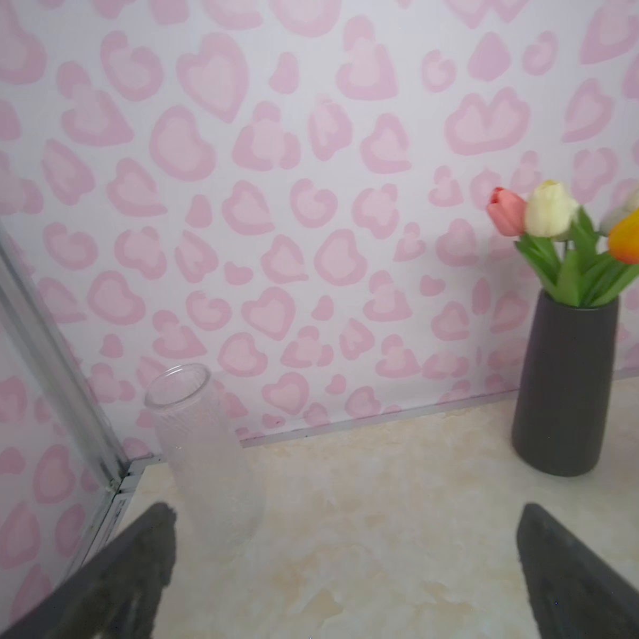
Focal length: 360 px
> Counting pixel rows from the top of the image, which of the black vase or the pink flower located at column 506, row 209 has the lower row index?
the pink flower
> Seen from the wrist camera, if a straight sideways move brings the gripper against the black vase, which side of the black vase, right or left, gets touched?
left
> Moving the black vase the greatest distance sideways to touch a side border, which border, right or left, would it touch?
left
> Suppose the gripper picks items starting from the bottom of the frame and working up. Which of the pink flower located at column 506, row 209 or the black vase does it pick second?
the pink flower
